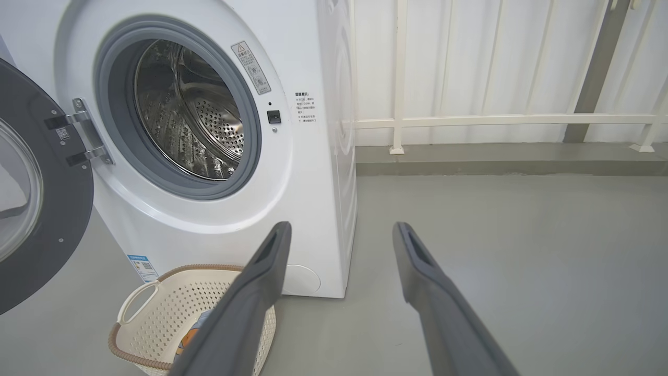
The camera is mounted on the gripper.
Could you estimate how far the white railing seen at (496,120) is from the camera?
1110 millimetres

What distance is the spot at (97,198) from the camera at?
564 millimetres

The spot at (497,58) — depth?
1021 millimetres

Any idea how far the white railing seen at (496,120) is from the basket seen at (157,308)?
1341 millimetres

Camera distance of the basket seen at (157,308)?
542 millimetres

Say which is more distant from the camera: the spot at (444,190) or the washing machine seen at (313,219).
the spot at (444,190)

